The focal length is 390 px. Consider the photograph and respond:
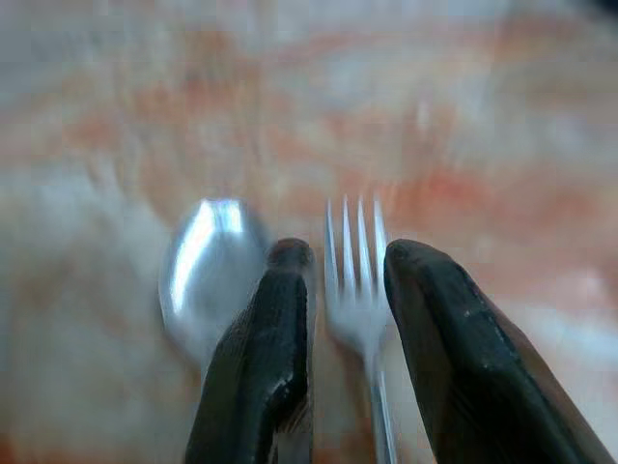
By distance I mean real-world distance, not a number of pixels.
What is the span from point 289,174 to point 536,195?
9.7 centimetres

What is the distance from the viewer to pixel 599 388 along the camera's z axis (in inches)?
3.76

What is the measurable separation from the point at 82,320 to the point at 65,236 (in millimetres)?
42

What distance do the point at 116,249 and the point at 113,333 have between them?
0.03 metres

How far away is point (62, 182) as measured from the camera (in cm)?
16.9

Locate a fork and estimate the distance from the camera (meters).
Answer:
[358, 317], 0.121 meters

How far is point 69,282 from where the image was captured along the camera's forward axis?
129 millimetres

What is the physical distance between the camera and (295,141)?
18.4 centimetres

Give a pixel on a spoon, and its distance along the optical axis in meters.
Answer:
(203, 275), 0.133 meters

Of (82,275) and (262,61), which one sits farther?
(262,61)

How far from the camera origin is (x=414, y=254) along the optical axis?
3.36 inches

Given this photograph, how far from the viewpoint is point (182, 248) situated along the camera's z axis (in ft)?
0.46

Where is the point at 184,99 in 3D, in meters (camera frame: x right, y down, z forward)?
(-0.072, -0.073, 0.222)

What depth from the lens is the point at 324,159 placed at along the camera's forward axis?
0.17m

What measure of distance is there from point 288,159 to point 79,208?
0.287 ft

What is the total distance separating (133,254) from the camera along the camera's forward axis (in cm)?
13.4

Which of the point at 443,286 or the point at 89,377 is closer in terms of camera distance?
the point at 443,286

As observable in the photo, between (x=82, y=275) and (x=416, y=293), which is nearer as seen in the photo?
(x=416, y=293)

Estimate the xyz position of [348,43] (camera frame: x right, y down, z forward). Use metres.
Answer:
(0.026, -0.127, 0.271)
